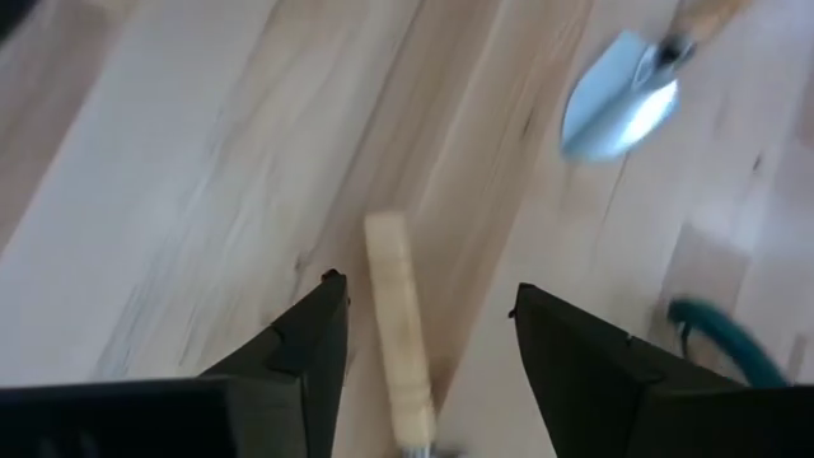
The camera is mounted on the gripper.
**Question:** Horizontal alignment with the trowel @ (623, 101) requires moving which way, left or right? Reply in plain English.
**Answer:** To reach the trowel @ (623, 101), the hand has to go right.

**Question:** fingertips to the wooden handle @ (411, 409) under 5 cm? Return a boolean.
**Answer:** False

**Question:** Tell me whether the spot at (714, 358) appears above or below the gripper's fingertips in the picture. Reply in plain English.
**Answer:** In the picture, the spot at (714, 358) is below the gripper's fingertips.

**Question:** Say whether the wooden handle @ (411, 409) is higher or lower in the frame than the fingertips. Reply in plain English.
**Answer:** In the frame, the wooden handle @ (411, 409) appears lower than the fingertips.

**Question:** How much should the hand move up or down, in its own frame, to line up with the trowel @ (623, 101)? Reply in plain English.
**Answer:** The up/down move of the end effector in its own frame that lines it up with the trowel @ (623, 101) is 4.8 cm up.

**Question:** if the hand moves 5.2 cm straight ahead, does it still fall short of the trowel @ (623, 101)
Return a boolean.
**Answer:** True

